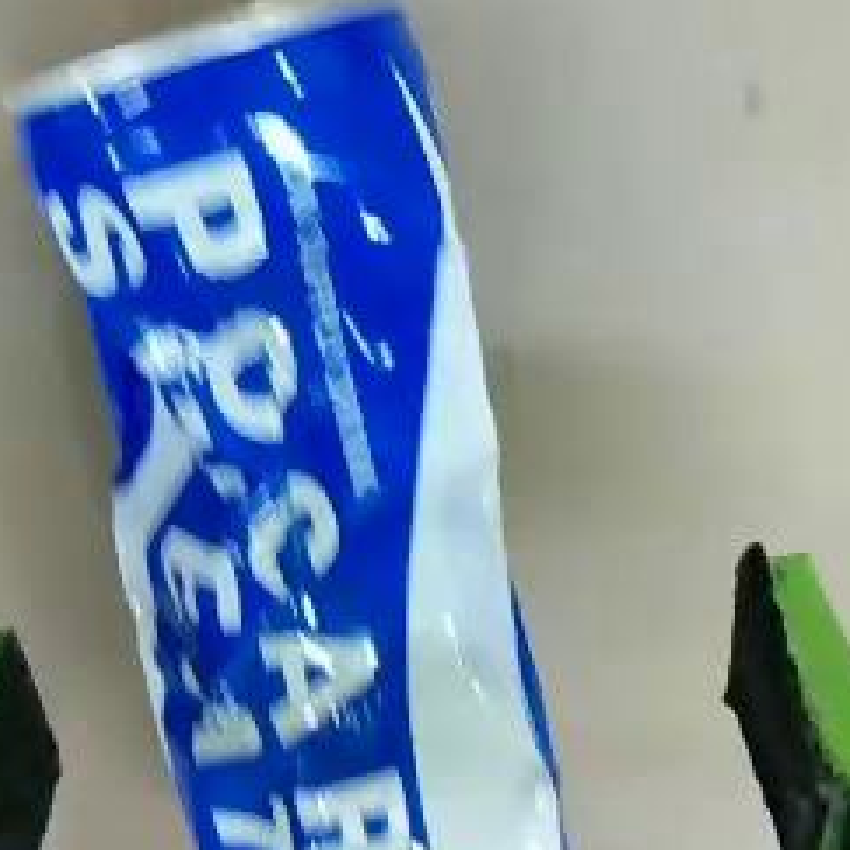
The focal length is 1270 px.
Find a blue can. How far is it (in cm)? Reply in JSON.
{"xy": [246, 187], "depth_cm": 14.0}
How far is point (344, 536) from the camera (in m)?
0.149
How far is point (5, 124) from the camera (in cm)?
18.6
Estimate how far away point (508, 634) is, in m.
0.153
